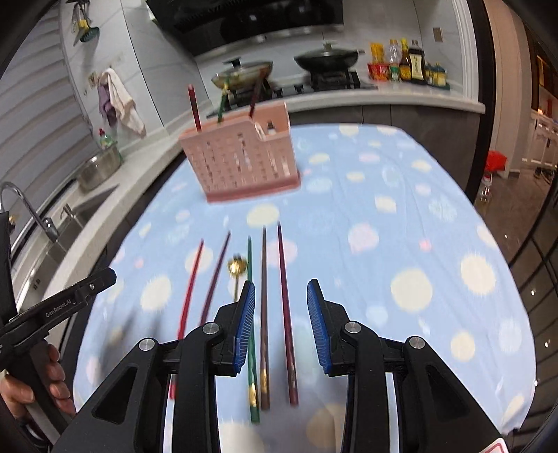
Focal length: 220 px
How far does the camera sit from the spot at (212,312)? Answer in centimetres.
23.9 cm.
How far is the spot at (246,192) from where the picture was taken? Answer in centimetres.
38.3 cm.
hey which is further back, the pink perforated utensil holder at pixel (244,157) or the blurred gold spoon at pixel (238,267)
The pink perforated utensil holder.
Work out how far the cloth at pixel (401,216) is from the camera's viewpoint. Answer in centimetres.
27.7 cm.
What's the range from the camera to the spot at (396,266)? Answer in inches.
8.9 in.
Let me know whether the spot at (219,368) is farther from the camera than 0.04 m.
Yes.
